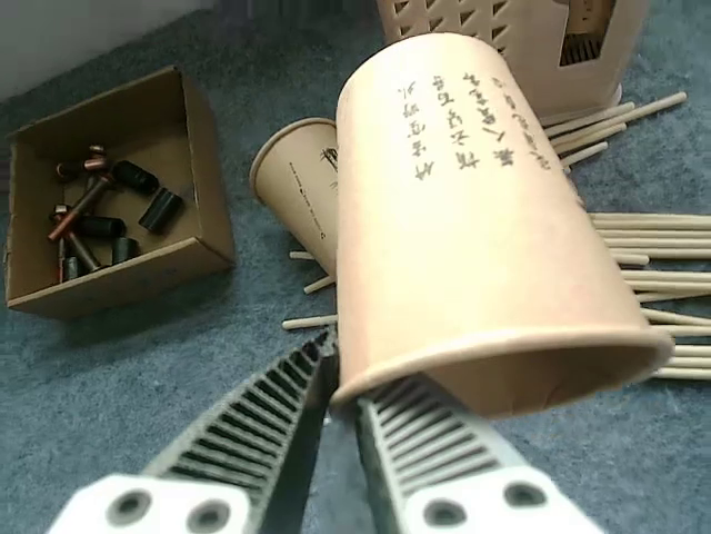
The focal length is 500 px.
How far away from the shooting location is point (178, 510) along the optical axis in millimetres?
73

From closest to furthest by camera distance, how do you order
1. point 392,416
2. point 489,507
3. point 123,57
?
point 489,507 < point 392,416 < point 123,57

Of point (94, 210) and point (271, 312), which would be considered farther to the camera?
point (94, 210)

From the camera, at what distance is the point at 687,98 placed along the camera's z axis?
0.325 metres

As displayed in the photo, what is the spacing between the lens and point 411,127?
0.127 metres

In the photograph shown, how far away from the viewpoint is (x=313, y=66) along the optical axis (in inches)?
16.31

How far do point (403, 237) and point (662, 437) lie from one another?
244mm

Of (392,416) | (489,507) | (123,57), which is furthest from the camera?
(123,57)

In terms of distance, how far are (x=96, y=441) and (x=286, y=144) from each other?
0.809ft

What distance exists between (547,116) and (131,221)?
12.74 inches

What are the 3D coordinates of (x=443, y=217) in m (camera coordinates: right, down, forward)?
(0.019, -0.011, 0.108)

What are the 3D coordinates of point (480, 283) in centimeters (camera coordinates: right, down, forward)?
(2.4, 0.3, 9.6)

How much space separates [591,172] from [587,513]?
0.667 feet

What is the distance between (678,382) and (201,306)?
1.005 feet

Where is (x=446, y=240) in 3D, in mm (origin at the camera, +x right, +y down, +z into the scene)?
(19, -5, 104)

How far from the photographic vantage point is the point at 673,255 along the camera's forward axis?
0.295m

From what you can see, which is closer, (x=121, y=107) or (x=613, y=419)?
(x=613, y=419)

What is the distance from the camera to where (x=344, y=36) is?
41.6 centimetres

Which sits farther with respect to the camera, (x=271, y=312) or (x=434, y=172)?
(x=271, y=312)

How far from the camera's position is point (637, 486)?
0.267 meters

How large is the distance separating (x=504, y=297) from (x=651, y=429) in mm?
239

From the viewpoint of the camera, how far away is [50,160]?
43.4 cm

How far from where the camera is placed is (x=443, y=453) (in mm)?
86
